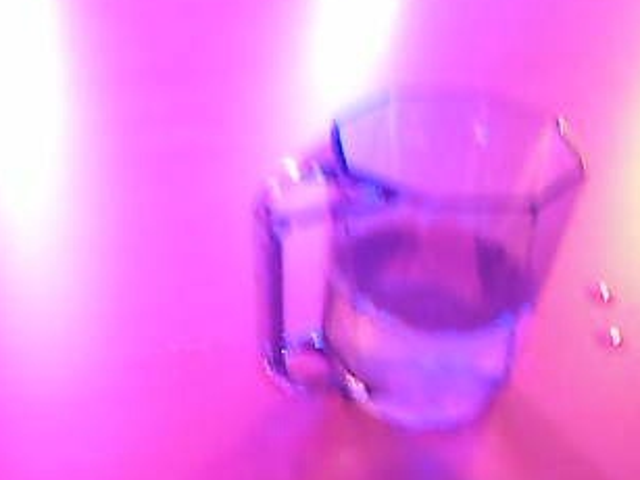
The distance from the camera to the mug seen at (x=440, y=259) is 11.6 inches.
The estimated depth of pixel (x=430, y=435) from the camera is 13.6 inches.
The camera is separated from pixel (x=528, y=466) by 13.3 inches.
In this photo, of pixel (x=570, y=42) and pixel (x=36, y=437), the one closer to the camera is pixel (x=36, y=437).
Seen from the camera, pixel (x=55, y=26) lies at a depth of 25.6 inches.
